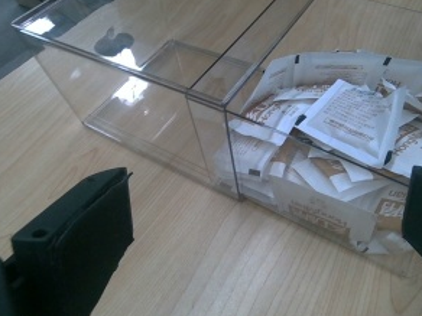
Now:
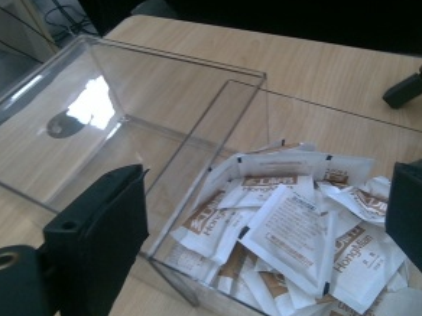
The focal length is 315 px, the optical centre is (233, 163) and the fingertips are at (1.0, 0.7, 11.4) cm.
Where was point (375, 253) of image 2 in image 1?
out of view
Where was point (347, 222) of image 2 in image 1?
[405, 116]
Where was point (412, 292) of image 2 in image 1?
out of view
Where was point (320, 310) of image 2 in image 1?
[374, 192]
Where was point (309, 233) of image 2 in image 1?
[370, 114]
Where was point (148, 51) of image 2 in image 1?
out of view
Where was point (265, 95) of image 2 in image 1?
out of view
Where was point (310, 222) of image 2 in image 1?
[371, 106]
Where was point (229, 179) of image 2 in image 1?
[280, 86]
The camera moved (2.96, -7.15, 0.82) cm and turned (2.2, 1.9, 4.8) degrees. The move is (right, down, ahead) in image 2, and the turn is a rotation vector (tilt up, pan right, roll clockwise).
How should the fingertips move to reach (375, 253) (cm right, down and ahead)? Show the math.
In image 1: out of view, so can't triangulate
Depth by eye ≈ 19.3 cm
Right of the camera = (x - centre x) * depth / focal length = (375 - 233) * 19.3 / 315 = 8.7 cm
Down from the camera = (y - centre y) * depth / focal length = (253 - 163) * 19.3 / 315 = 5.5 cm
From the fingertips = (right, down, depth) - fingertips = (8.7, 5.5, 19.3) - (1.0, 0.7, 11.4) = (7.7, 4.8, 7.9) cm
Between the fingers? no
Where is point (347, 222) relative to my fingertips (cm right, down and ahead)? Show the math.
In image 1: (405, 116)
Lens distortion: small
Corrected for the turn = (405, 116) rotated by (-2.2, -1.9, -4.8) degrees = (387, 116)
Parallax in y = 116 - 222 = -106 px
Pixels from centre = 116 - 163 = -47 px
Depth = (focal length * move down - pixels from centre * move ahead) / parallax = (315 * (-7.15) - (-47) * 0.82) / (-106) = (-2252.25 - (-38.54)) / (-106) = -2213.71 / (-106) = 20.9 cm
Right of the camera = (x - centre x) * depth / focal length = (347 - 233) * 20.9 / 315 = 7.6 cm
Down from the camera = (y - centre y) * depth / focal length = (222 - 163) * 20.9 / 315 = 3.9 cm
From the fingertips = (right, down, depth) - fingertips = (7.6, 3.9, 20.9) - (1.0, 0.7, 11.4) = (6.6, 3.2, 9.5) cm
Between the fingers? no
